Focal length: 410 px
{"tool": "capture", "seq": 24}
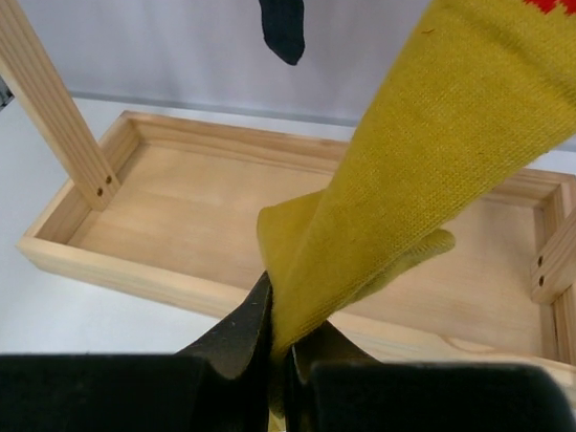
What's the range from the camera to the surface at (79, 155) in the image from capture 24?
465 millimeters
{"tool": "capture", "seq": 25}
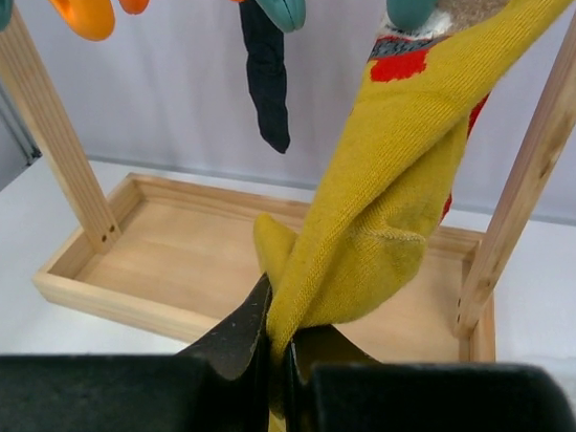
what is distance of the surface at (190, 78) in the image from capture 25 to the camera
669 millimeters
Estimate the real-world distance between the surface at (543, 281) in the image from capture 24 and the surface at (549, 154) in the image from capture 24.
220 millimeters
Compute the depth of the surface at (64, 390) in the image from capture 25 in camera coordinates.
32 millimeters
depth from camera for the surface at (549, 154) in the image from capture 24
537 millimeters
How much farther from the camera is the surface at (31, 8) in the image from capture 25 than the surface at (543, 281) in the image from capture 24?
263 millimeters
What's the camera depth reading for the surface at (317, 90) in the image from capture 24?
603 millimeters
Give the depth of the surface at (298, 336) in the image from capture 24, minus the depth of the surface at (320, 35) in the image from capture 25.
-476 millimeters
